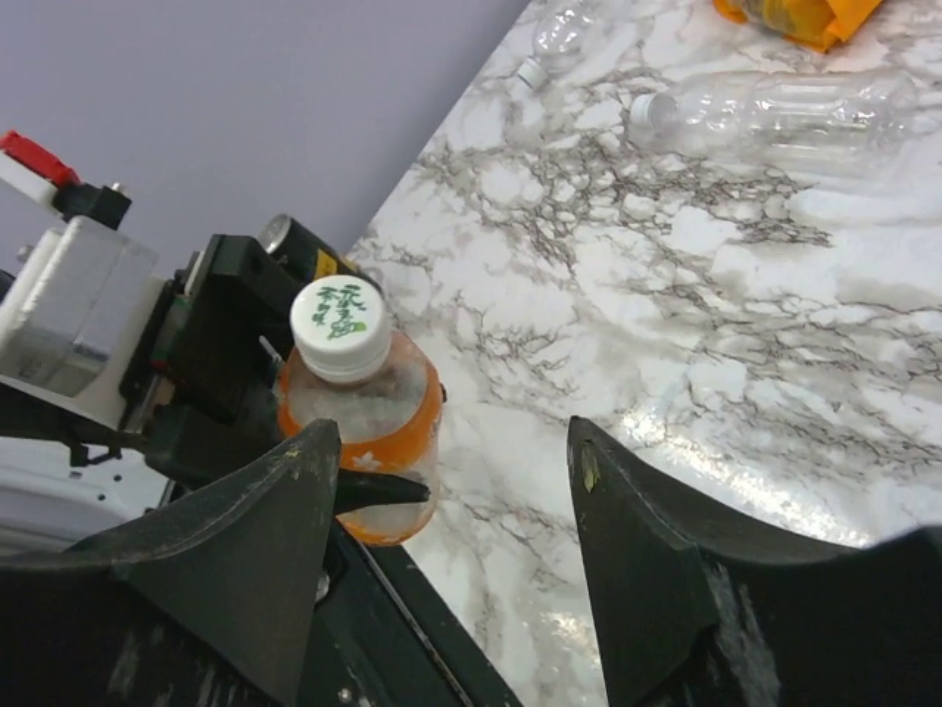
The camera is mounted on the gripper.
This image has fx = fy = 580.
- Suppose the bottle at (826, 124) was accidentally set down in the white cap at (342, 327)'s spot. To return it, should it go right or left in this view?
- right
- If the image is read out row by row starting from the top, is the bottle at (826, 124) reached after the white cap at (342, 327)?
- no
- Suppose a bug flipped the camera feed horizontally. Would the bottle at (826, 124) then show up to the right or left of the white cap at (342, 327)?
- left
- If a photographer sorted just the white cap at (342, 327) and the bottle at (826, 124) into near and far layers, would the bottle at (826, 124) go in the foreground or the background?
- the background
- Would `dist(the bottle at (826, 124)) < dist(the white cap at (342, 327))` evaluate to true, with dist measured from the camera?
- no
